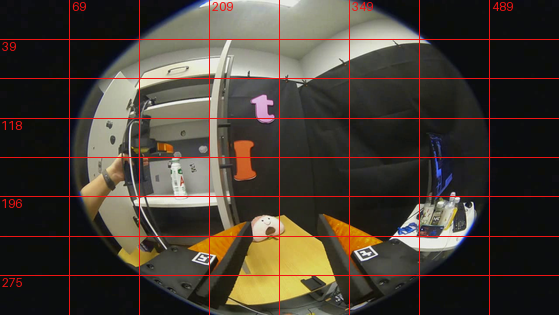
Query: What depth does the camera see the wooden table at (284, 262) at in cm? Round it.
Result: 55 centimeters
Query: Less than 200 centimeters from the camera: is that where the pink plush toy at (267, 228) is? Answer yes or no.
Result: yes
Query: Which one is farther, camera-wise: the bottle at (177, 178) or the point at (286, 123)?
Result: the point at (286, 123)
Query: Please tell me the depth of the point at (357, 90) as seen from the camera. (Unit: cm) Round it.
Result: 76 centimeters
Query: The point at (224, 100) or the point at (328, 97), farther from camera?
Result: the point at (328, 97)
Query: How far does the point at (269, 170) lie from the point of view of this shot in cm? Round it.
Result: 105 centimeters
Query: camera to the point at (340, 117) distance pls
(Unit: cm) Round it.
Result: 93 centimeters
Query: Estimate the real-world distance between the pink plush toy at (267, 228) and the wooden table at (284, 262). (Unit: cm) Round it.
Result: 28 centimeters
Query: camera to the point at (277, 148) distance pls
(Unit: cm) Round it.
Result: 108 centimeters
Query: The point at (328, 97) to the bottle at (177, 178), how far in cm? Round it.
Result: 120 centimeters
